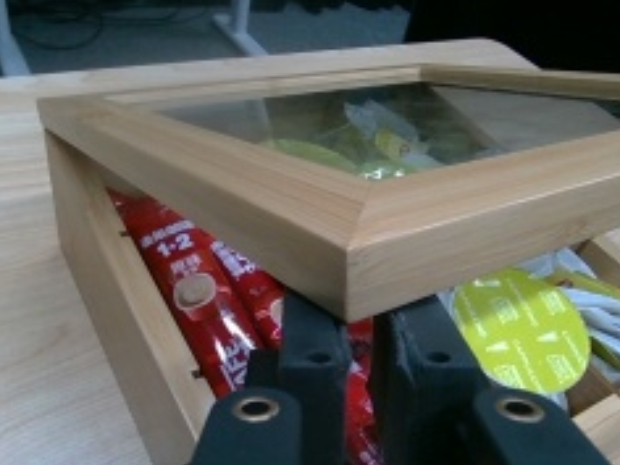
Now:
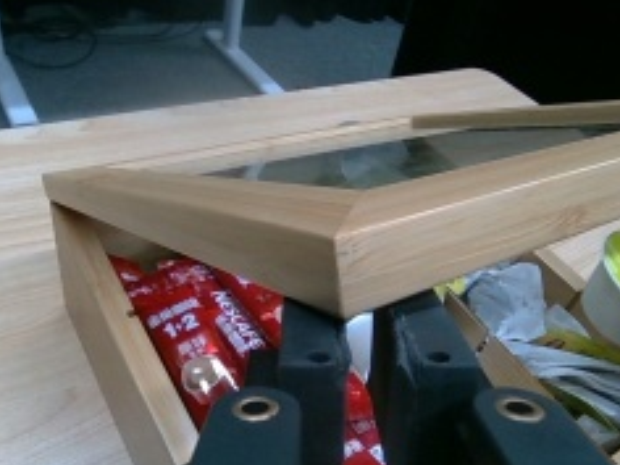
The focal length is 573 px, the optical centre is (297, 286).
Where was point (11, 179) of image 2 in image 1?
[9, 125]
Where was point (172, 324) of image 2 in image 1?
[165, 244]
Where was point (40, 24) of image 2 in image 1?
[47, 6]
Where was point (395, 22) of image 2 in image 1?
[403, 10]
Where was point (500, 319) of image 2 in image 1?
hidden
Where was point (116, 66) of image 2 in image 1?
[123, 49]
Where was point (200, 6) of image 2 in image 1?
out of view
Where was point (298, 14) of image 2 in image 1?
out of view
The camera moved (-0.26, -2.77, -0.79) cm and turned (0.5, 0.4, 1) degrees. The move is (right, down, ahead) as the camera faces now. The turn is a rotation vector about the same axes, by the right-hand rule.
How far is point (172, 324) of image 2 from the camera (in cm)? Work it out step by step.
In image 1: (165, 244)
Lens distortion: small
With the camera's turn undone = (165, 244) rotated by (-0.5, -0.4, -1) degrees = (160, 251)
Shift in y = 251 - 324 = -73 px
Pixels from centre = 251 - 286 = -35 px
Depth = (focal length × move down - pixels from centre × move ahead) / shift = (573 × (-2.77) - (-35) × (-0.79)) / (-73) = (-1587.21 - 27.65) / (-73) = -1614.86 / (-73) = 22.1 cm
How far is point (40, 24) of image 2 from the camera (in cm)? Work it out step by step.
In image 1: (47, 6)
Lens distortion: small
With the camera's turn undone = (47, 6) rotated by (-0.5, -0.4, -1) degrees = (38, 16)
Shift in y = 16 - 24 = -8 px, too small to triangulate
Depth by eye ≈ 191.2 cm
